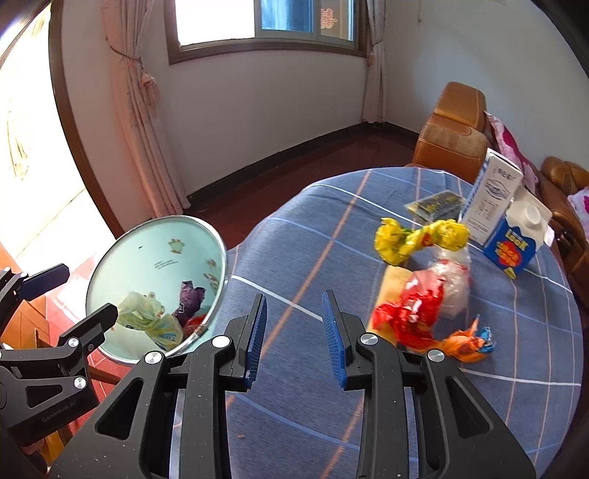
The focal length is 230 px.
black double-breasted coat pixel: can't see any black double-breasted coat
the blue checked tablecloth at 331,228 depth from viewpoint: 267 mm
